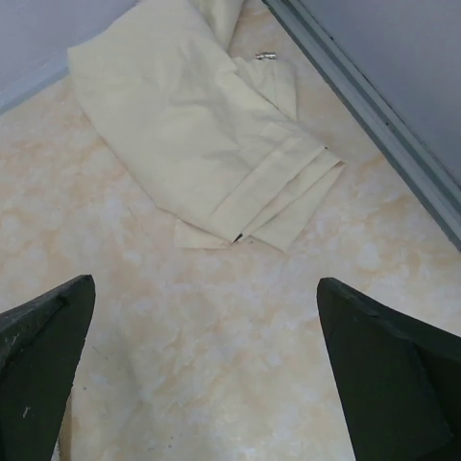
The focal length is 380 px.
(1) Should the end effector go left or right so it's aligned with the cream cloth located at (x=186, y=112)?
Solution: I'm going with left.
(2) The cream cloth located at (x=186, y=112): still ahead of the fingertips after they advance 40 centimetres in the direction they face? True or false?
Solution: False.
